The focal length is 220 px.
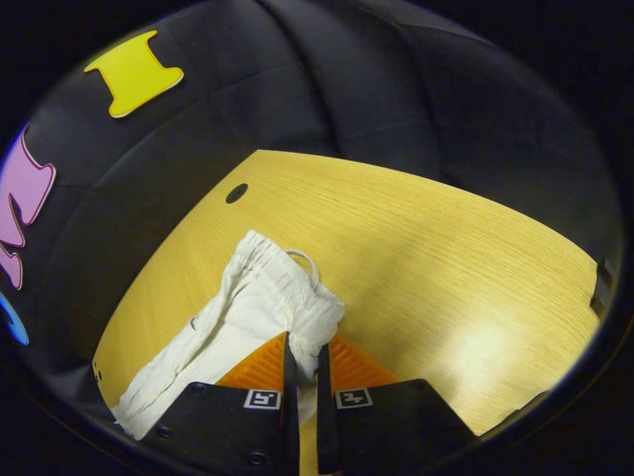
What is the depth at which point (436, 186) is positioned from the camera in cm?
18.2

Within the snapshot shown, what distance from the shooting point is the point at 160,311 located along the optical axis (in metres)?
0.257

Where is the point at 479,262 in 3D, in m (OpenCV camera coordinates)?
(0.124, 0.019, 0.126)

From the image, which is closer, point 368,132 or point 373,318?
point 373,318

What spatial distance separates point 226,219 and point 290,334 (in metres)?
0.258

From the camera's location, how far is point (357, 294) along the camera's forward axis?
0.157m

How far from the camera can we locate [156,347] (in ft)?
0.699

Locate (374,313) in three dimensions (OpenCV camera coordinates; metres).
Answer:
(0.043, 0.062, 0.141)

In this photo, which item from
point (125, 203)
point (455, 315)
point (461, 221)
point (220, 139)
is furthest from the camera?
point (220, 139)

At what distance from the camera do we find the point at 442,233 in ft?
0.507

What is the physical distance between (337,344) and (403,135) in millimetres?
451

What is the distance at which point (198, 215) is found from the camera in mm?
388

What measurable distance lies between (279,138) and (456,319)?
1.664 ft

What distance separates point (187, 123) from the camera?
0.308 m

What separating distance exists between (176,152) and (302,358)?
0.451m

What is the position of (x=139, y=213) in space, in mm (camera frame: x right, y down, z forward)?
(-372, -62, 327)

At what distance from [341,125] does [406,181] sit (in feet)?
0.963

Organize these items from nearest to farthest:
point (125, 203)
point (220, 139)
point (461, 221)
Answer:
point (461, 221) → point (125, 203) → point (220, 139)

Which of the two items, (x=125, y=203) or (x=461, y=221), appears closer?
(x=461, y=221)

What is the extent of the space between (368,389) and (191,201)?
1.629 ft

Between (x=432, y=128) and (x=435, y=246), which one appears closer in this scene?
(x=435, y=246)

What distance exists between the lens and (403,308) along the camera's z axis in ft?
0.441

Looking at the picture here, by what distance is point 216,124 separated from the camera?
0.357 metres
